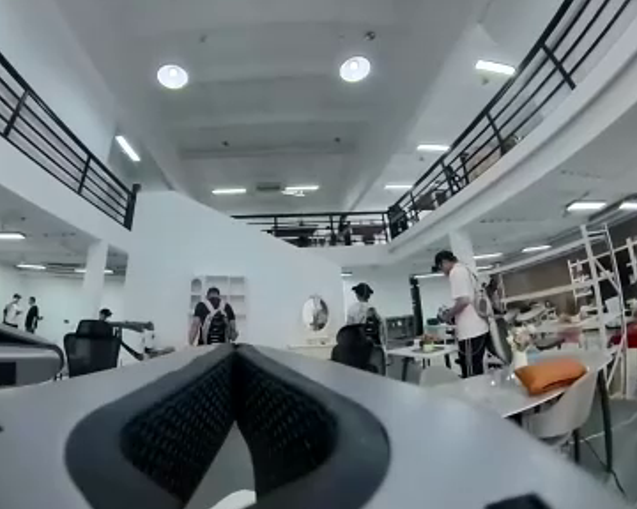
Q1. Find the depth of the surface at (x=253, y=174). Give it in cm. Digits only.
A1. 855.3

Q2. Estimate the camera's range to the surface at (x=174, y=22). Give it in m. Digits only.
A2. 3.093

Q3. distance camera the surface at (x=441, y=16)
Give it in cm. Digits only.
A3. 346.1

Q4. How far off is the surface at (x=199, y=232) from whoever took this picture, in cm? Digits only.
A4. 442.1

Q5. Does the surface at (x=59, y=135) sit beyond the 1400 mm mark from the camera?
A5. Yes.

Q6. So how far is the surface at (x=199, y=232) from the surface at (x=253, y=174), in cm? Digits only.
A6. 475.6

